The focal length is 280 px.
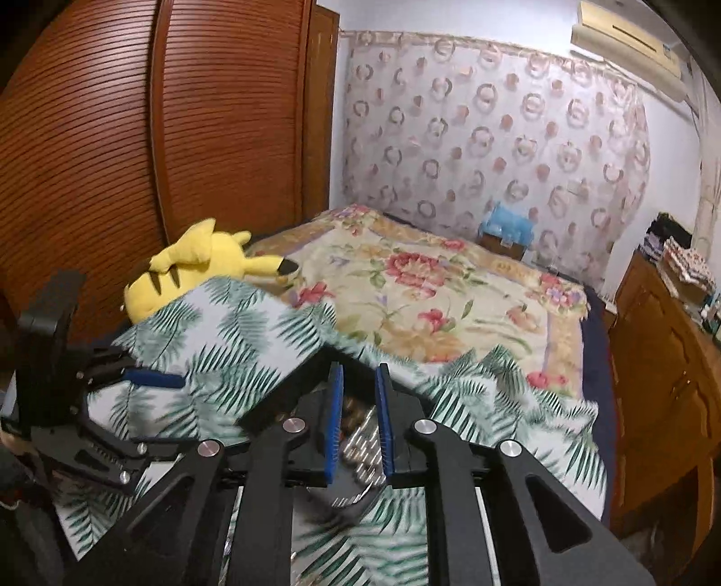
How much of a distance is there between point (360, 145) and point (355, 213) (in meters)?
0.955

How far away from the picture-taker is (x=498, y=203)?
1.664 metres

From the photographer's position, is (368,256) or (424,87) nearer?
(368,256)

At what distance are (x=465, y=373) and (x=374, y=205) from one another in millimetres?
1898

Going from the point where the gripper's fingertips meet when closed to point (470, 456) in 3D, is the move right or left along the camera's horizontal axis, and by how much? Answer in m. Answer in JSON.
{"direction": "right", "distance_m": 0.027}

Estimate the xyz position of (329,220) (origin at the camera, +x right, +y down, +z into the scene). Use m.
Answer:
(-0.147, -0.418, 1.344)

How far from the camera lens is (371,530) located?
0.593 feet

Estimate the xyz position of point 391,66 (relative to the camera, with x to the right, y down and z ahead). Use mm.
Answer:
(241, -1747, 1470)

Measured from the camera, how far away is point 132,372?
17.6cm

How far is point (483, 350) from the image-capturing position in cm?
74.5

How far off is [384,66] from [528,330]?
6.595 ft

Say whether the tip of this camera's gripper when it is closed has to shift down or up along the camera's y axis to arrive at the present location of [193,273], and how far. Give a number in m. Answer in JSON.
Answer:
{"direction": "up", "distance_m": 0.119}

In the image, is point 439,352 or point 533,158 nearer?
point 439,352

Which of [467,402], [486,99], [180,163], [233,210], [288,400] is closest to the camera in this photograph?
[288,400]

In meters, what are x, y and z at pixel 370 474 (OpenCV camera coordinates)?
(0.010, 0.149, 0.210)

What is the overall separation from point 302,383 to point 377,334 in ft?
1.670

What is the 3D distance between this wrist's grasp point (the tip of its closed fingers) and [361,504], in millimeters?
155

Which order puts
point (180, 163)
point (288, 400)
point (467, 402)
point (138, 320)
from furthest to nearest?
point (180, 163) > point (138, 320) > point (467, 402) > point (288, 400)

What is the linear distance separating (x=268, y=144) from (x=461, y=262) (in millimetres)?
998

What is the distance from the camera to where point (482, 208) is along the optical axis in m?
1.741

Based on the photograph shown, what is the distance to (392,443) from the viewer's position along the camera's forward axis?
6.8 centimetres

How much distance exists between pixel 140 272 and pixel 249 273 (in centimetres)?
33.4

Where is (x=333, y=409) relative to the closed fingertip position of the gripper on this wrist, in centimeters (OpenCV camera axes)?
(-1.0, 0.0, -3.7)

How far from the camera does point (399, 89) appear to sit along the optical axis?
1557mm

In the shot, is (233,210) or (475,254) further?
(475,254)

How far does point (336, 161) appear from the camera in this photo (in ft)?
7.072

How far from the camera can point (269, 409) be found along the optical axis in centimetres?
23.4
